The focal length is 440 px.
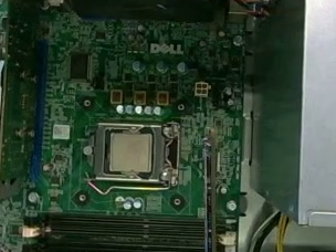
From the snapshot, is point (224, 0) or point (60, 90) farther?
point (60, 90)

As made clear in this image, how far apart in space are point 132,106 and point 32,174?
0.094 metres

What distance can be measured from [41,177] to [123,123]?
7.8 cm

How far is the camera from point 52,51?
0.354 metres

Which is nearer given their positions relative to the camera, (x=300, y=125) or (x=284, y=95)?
(x=300, y=125)

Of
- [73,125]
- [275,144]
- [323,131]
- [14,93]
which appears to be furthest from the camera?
[73,125]

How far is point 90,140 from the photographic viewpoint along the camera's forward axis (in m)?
0.350

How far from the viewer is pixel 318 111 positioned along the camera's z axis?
20.8cm

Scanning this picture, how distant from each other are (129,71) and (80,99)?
0.150 ft

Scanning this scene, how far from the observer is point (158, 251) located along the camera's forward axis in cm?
34.3

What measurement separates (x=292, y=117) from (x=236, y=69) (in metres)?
0.131

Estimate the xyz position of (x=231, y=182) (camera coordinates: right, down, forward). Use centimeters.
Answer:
(5.1, 4.4, 34.9)

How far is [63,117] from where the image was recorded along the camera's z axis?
0.353m

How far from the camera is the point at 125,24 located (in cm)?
35.3

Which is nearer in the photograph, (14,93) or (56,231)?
(14,93)

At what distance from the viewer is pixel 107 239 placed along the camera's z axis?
347 millimetres

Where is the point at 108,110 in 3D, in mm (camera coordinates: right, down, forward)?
(-47, -13, 351)

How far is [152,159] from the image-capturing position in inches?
13.63

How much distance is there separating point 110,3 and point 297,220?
16.8 centimetres

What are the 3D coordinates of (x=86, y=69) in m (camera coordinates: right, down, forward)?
(-0.065, -0.045, 0.352)

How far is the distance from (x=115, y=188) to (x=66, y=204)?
41 millimetres

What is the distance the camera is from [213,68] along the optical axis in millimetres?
351

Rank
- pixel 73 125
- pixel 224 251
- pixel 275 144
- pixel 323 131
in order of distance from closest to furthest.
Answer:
1. pixel 323 131
2. pixel 275 144
3. pixel 224 251
4. pixel 73 125
